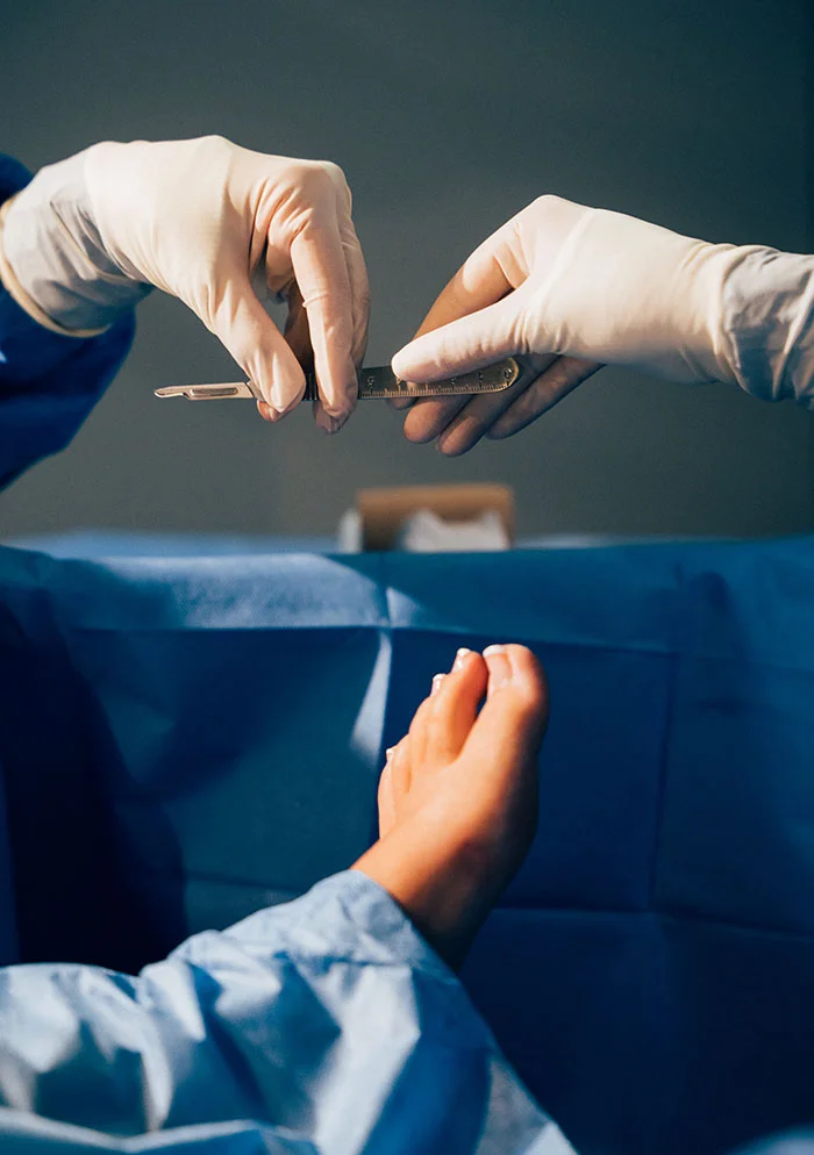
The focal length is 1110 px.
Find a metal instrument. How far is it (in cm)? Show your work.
Pixel: (369, 385)
Edges: (156, 395), (519, 374)
Span in the image = √((519 - 156)² + (395 - 374)²) = 364 px
Physical span ≈ 15.5 cm
Distance = focal length · physical span / span in the image = 1110 · 15.5 / 364 = 47.3 cm
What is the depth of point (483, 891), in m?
0.381
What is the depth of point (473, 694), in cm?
45.2
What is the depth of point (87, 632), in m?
0.470
